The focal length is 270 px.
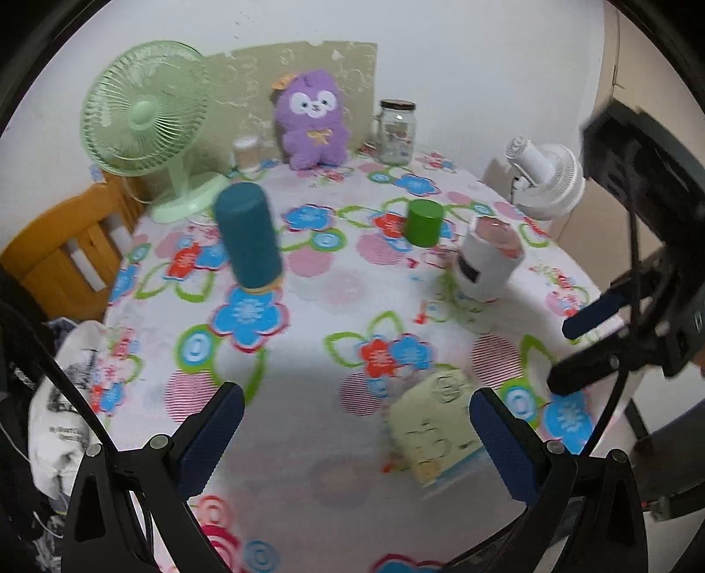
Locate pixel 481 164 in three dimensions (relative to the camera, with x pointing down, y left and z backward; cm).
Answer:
(-48.2, -42.5, -75.1)

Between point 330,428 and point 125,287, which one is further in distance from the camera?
point 125,287

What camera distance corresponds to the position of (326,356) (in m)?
0.24

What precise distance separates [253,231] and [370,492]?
0.23 meters

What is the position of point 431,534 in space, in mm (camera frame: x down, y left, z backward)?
(165, -55, -140)

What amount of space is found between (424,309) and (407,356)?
5.8cm

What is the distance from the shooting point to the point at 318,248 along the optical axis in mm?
327

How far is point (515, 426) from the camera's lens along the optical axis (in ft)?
0.24

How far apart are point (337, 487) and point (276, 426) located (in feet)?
0.22

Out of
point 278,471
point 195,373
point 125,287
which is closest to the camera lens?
point 278,471

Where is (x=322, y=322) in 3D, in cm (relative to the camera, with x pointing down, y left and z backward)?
(1.4, 3.1, -25.8)

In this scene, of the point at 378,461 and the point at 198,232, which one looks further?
the point at 198,232

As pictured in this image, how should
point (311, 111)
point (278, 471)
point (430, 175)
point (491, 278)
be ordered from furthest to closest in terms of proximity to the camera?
point (430, 175)
point (311, 111)
point (491, 278)
point (278, 471)

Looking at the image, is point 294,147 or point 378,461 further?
point 294,147

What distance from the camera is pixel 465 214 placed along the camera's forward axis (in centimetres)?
39.5

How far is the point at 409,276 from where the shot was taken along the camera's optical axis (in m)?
0.30

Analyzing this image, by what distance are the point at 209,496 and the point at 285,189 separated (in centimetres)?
45.1

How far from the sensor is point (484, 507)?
150mm

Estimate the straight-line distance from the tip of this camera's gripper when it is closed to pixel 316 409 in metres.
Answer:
0.09

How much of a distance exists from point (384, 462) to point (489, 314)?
0.616ft

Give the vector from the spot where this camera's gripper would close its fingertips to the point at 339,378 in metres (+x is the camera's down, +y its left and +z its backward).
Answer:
(0.024, 0.014, -0.092)

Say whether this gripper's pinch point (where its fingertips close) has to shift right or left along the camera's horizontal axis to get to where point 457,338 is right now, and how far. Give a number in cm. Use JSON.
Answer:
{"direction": "right", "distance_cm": 9.9}

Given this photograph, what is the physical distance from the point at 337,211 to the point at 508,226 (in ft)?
0.79

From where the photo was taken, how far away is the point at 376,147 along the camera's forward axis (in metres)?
0.49

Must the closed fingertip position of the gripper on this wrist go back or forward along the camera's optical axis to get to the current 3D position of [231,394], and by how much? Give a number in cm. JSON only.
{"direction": "back", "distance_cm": 3.4}

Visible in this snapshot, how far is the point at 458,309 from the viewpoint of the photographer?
272mm

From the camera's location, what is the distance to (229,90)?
0.37 meters
